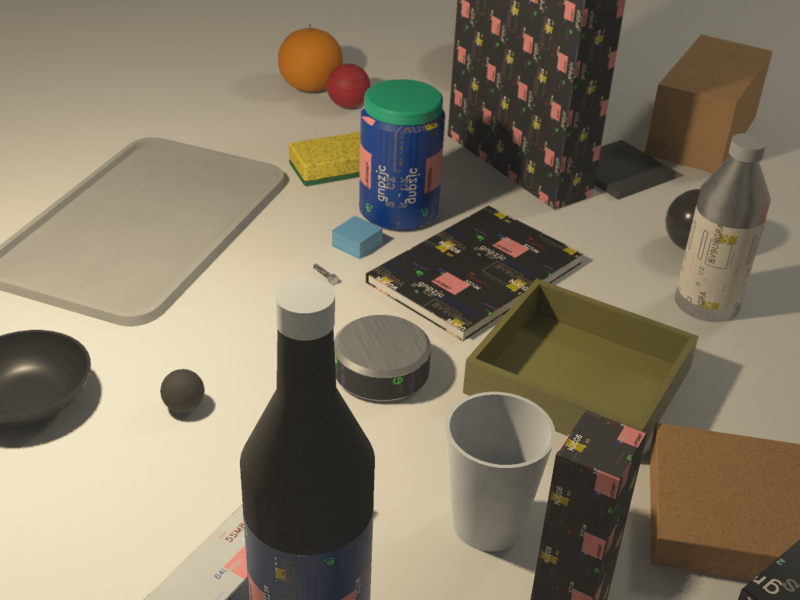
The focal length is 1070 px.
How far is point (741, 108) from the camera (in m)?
1.255
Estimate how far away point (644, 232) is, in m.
1.156
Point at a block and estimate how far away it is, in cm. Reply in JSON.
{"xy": [357, 237], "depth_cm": 109.1}
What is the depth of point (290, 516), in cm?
57.7
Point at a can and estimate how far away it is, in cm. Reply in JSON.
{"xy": [382, 358], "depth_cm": 91.4}
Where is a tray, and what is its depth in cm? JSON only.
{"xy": [137, 230], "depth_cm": 111.4}
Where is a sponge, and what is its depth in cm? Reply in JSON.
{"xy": [326, 158], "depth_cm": 120.3}
